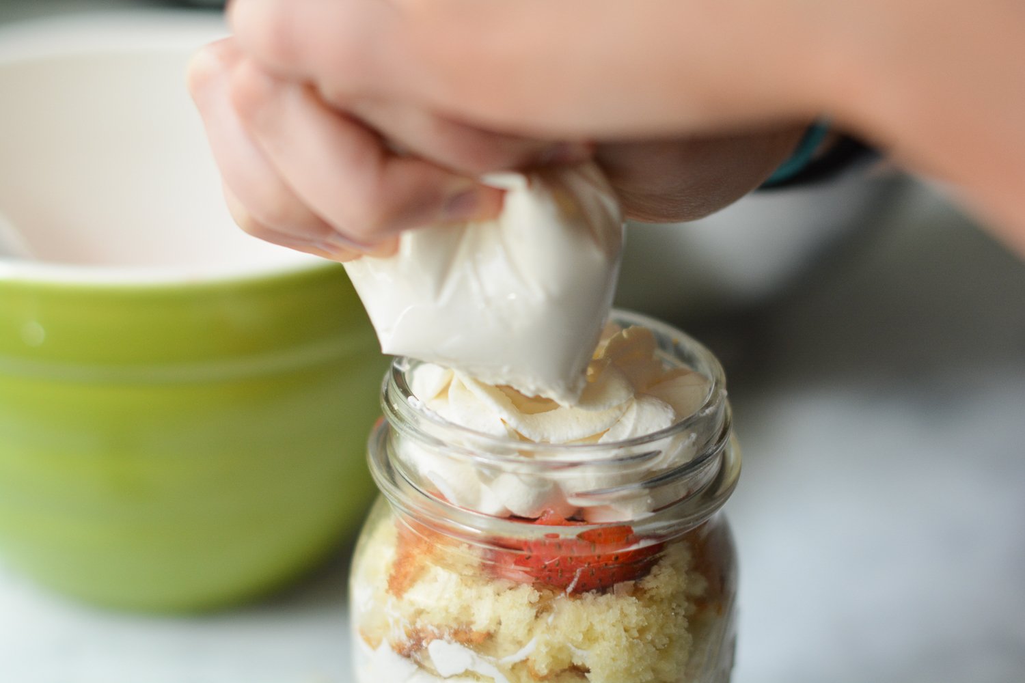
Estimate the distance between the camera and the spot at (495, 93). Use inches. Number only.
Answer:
8.2
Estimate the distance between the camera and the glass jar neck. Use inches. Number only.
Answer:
10.5
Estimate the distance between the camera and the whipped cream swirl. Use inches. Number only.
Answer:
10.8
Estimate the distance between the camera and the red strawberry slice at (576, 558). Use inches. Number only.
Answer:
10.7
